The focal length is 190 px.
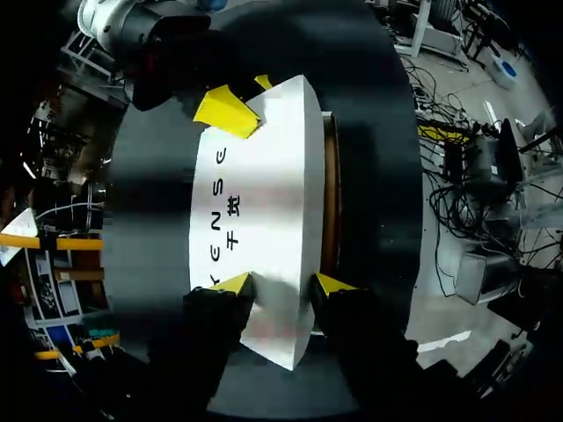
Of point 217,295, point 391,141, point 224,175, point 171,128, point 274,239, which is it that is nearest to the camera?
point 217,295

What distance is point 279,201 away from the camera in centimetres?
10.0

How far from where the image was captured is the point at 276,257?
98 mm

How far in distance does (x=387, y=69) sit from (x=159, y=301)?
1.635 ft

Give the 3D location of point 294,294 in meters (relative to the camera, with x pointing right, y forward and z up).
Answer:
(0.006, 0.090, -0.047)

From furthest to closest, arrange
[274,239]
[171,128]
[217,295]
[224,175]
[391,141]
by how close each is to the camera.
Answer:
[171,128]
[391,141]
[224,175]
[274,239]
[217,295]

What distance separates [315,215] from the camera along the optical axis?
0.107m

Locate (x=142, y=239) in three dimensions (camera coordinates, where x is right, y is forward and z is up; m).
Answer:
(-0.252, 0.260, -0.060)

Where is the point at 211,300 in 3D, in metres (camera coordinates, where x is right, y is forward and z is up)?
(-0.032, 0.072, -0.042)

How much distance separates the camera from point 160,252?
0.240m

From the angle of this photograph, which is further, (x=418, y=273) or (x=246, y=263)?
(x=418, y=273)

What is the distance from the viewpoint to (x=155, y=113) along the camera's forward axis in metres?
0.291

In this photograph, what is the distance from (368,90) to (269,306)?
0.237m

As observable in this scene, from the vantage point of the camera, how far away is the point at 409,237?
15.0cm

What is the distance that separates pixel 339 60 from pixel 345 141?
0.439 feet

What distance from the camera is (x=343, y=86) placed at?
18.2cm

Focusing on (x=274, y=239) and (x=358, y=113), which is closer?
(x=274, y=239)

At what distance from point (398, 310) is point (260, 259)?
0.160 metres

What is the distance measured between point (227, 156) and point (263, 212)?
0.188ft

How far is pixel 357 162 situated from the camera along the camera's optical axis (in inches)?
6.78

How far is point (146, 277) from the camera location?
0.251m

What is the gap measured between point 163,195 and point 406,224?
0.325 m

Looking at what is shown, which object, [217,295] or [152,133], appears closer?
[217,295]
